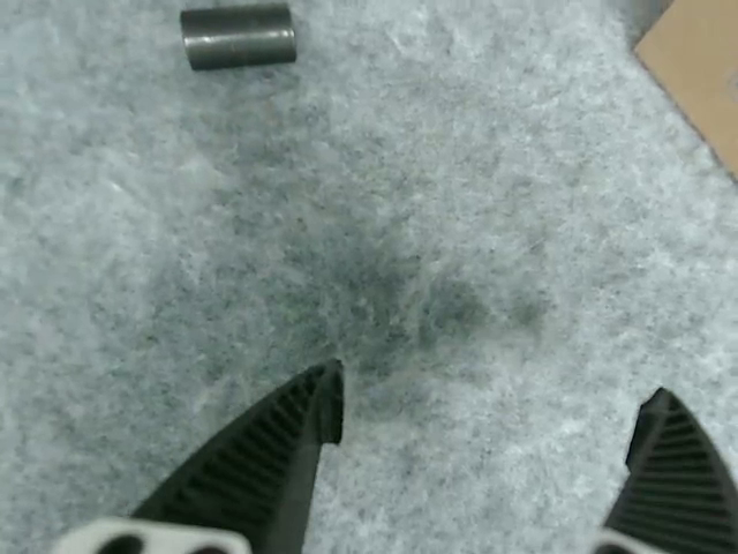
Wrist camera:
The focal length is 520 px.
### Measure the box seen at <698, 59> to the point at <426, 396>, straight line. Measure in metres. Roughly is fine. Tell me briefly.
That's roughly 0.15 m.

### I need to know: is the point at <260, 287> over 0.07 m from the camera?
Yes.

### The box seen at <698, 59> or the point at <115, 289>, which one's closer? Tell me briefly.
I'd say the point at <115, 289>.

### Between the point at <255, 428> and the point at <426, 396>, which is further from where the shot was taken? Tell me briefly.
The point at <426, 396> is the farther one.

